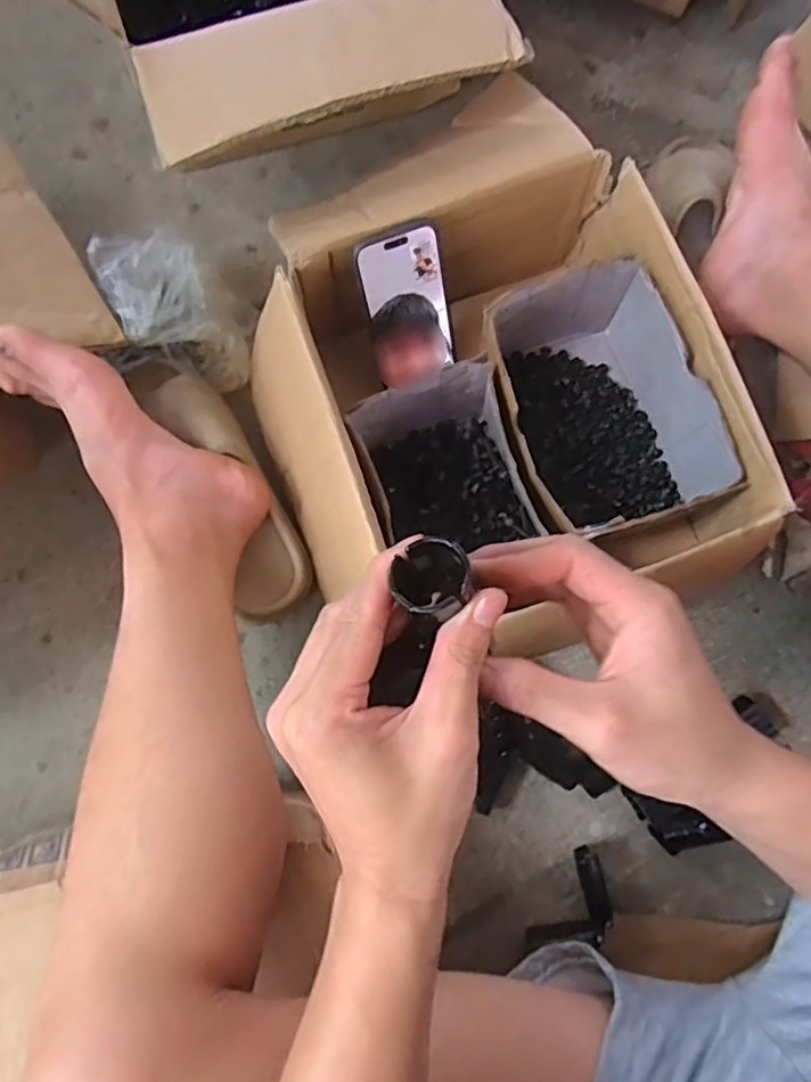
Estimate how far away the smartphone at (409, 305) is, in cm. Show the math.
Opposite edges: (393, 232), (422, 379)
Physical size across the line of sight ≈ 12.7 cm
Size in the image = √((422 − 393)² + (379 − 232)²) = 150 px
Focal length ≈ 650 px
Distance = focal length × physical size / size in the image = 650 × 12.7 / 150 = 55.0 cm
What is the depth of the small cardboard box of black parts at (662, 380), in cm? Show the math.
Opposite edges: (605, 260), (686, 503)
Physical size across the line of sight ≈ 21.4 cm
Size in the image = √((686 − 605)² + (503 − 260)²) = 256 px
Distance = focal length × physical size / size in the image = 650 × 21.4 / 256 = 54.3 cm
